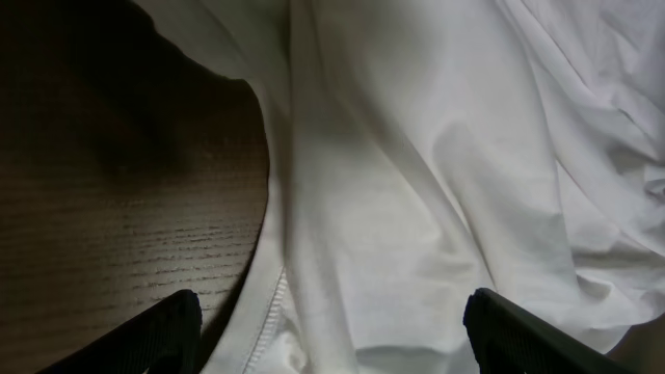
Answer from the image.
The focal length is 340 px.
Estimate how far from the lens the spot at <109, 293> is. Don't use digits.
=> Fourteen centimetres
Estimate how far from the lens the spot at <413, 188> is. Don't use digits.
=> Seventeen centimetres
Estimate how far from the lens the spot at <299, 352> is. Don't use digits.
=> Sixteen centimetres
Estimate how far from the lens the spot at <629, 209> is. Don't use digits.
=> Twenty-four centimetres
Estimate how far from the lens the spot at <595, 92> is. Don't use digits.
=> Twenty centimetres
